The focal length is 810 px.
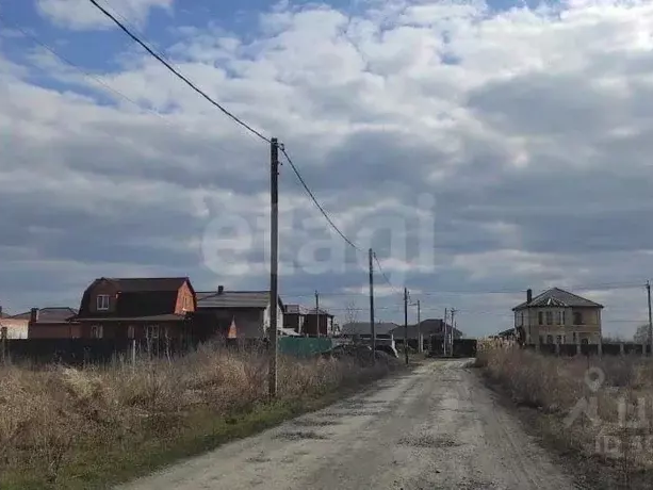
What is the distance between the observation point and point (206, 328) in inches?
2539

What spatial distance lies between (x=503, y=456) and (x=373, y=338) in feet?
119

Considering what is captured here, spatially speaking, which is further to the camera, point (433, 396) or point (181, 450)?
point (433, 396)

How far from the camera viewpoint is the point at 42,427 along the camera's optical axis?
13644mm

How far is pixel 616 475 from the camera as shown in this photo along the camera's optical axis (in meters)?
11.0

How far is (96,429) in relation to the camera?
14.9m

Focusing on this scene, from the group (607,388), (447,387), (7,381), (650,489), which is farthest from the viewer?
(447,387)

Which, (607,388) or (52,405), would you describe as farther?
(607,388)

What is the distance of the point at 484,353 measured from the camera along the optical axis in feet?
188

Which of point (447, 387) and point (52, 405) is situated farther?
point (447, 387)

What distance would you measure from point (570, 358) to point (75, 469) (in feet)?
146

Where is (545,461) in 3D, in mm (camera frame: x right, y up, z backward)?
(3385, -3346, -12486)

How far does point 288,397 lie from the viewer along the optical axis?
78.8 ft

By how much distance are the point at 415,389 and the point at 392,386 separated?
257 cm

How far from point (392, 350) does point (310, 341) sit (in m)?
19.5

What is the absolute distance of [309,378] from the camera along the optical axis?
27.7m

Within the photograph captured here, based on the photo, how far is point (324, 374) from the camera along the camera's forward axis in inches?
1206

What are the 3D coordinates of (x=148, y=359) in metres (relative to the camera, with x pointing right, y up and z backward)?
(-4.90, -3.16, -22.20)

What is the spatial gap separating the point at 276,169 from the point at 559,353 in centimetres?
4334

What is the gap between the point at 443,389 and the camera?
1238 inches

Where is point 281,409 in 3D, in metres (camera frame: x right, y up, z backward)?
(-1.17, -4.29, -21.02)

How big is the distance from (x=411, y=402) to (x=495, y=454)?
38.0ft

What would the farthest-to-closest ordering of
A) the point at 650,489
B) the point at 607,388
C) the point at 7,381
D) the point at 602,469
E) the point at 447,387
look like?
1. the point at 447,387
2. the point at 607,388
3. the point at 7,381
4. the point at 602,469
5. the point at 650,489
